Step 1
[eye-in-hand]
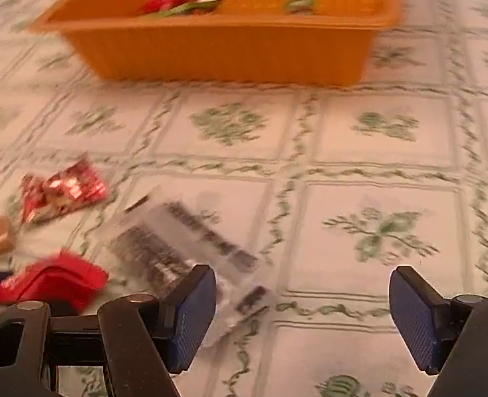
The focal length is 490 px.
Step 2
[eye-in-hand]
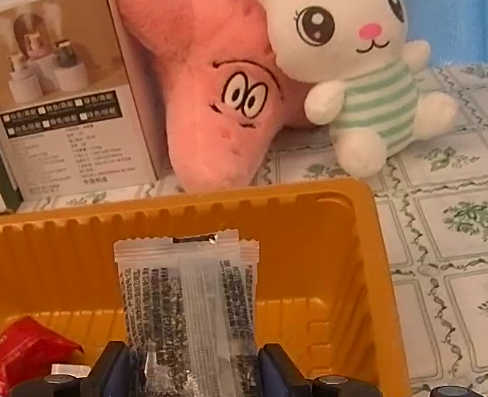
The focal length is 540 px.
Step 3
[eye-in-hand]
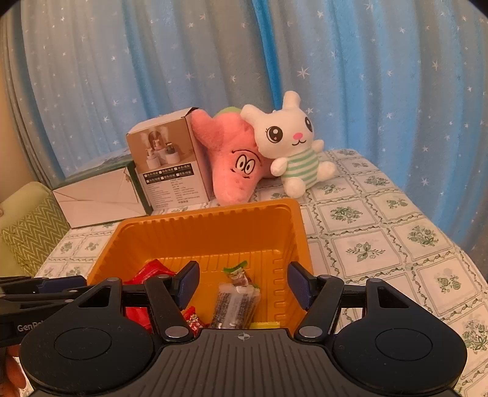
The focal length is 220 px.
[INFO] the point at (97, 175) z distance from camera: 16.6 in
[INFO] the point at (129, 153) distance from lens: 19.1 in
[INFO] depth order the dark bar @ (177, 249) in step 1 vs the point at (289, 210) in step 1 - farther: the point at (289, 210) in step 1
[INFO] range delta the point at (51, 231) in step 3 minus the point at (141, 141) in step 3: 18.6 in
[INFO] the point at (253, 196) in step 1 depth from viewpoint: 10.6 in
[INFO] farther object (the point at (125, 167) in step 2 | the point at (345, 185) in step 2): the point at (125, 167) in step 2
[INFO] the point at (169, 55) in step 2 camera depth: 17.2 in
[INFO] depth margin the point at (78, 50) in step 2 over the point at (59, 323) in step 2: 3.0 in
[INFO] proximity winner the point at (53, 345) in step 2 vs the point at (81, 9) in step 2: the point at (53, 345) in step 2
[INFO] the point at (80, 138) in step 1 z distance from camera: 13.3 in
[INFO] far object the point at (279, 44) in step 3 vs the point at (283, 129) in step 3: the point at (279, 44) in step 3
